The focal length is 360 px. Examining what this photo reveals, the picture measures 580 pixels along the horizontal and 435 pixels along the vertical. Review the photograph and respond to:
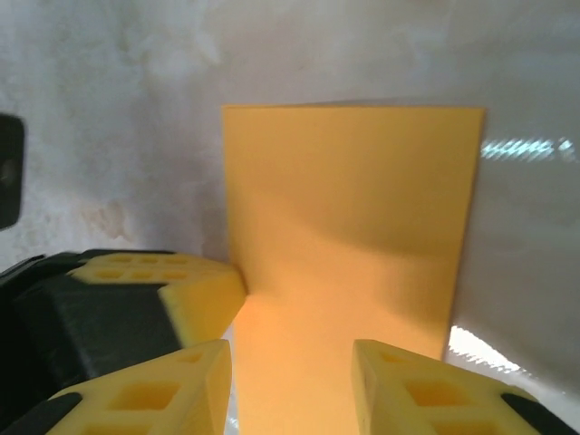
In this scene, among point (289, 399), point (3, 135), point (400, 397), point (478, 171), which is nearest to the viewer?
point (400, 397)

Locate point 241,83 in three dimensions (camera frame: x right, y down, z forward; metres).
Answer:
(-0.018, -0.050, 0.128)

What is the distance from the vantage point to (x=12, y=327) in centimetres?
11.1

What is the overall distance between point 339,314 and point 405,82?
76 millimetres

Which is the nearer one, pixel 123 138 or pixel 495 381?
pixel 495 381

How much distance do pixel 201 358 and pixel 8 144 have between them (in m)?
0.096

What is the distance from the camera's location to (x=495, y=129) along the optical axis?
0.266 ft

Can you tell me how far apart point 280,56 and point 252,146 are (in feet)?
0.107

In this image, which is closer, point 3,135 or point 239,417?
point 3,135

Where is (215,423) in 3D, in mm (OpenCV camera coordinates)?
(-16, 44, 78)

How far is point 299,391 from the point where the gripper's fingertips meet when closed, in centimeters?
6.3

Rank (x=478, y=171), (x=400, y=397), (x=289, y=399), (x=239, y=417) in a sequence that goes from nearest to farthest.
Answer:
1. (x=400, y=397)
2. (x=478, y=171)
3. (x=289, y=399)
4. (x=239, y=417)

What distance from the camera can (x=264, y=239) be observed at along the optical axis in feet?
0.456

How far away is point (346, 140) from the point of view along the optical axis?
4.18 inches

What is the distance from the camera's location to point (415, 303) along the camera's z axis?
0.340ft

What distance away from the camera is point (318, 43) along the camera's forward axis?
0.344 feet

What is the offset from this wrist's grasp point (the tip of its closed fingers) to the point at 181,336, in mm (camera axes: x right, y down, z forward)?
(-35, 2, 20)

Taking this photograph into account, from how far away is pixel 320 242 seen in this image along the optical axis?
122 millimetres

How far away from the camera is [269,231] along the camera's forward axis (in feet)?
0.447

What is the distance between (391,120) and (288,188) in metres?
0.043

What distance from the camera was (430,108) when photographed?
0.291 ft

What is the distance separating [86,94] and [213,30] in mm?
122

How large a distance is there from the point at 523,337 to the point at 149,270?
12.3 cm

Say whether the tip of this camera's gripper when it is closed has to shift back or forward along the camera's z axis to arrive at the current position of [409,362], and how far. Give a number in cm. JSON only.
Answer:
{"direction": "back", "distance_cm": 1.8}

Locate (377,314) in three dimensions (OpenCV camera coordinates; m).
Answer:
(0.028, 0.030, 0.113)

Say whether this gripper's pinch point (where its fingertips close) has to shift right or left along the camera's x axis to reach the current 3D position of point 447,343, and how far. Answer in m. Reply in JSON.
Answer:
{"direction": "right", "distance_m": 0.044}
